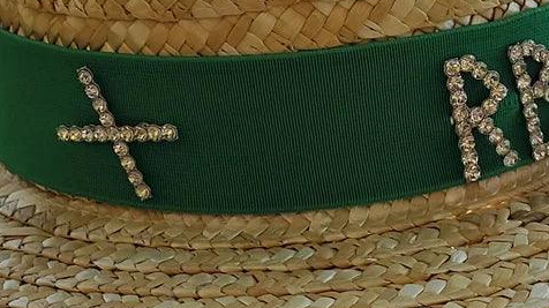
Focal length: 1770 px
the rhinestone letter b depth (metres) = 0.469
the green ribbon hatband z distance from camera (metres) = 0.452
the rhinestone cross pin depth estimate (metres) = 0.468
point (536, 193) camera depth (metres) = 0.479
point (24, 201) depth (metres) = 0.509
